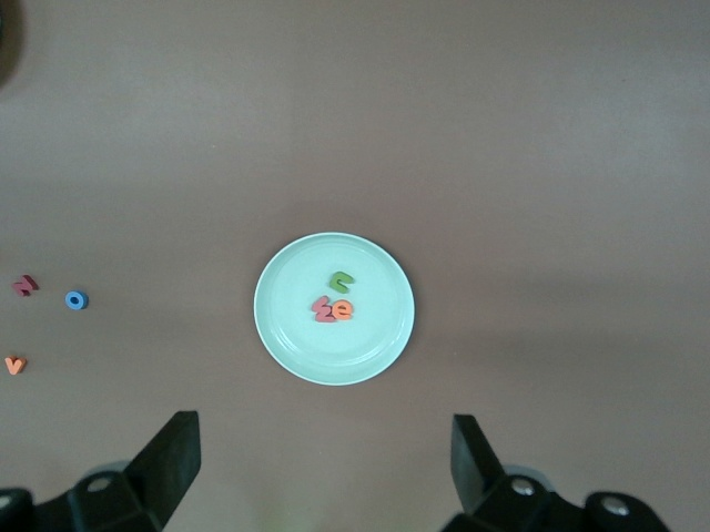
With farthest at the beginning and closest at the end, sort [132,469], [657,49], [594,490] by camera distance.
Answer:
[594,490] → [657,49] → [132,469]

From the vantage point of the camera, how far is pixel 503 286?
538 mm

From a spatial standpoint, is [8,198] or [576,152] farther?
[8,198]

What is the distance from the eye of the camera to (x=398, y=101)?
19.56 inches

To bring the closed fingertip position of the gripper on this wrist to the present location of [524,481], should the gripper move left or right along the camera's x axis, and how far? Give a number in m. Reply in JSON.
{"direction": "right", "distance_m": 0.052}

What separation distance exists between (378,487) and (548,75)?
0.58 metres

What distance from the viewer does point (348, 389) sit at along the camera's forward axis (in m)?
0.58

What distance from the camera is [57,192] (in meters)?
0.54

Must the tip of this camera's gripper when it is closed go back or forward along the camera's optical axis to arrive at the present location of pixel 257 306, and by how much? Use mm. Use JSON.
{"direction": "forward", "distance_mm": 372}

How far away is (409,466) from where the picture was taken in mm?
600

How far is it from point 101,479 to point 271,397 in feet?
1.63

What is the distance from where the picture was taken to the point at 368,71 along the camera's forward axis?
491 millimetres

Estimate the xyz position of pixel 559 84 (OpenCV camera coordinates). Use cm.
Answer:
(23.0, -20.8, 48.4)

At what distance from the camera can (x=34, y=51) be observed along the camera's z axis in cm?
50.4

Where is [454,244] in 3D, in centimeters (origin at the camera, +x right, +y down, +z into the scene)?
(11.9, -2.9, 53.0)

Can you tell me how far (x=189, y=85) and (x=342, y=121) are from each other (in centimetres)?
18.6

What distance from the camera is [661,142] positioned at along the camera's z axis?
0.49m

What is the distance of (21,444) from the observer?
0.62 metres

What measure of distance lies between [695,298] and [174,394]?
2.271 feet

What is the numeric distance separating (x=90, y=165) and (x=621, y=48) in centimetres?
64.1

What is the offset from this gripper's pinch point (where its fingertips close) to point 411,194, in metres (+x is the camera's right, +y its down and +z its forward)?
(0.075, -0.148, 0.355)

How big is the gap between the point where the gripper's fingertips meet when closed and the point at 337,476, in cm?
50.6

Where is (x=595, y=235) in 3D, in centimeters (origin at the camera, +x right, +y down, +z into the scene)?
(28.9, -3.9, 51.9)

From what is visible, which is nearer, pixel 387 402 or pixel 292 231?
pixel 292 231

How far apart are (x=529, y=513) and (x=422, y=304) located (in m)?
0.46

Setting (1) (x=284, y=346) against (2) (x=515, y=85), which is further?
(1) (x=284, y=346)

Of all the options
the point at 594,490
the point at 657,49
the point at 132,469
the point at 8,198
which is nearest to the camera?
the point at 132,469
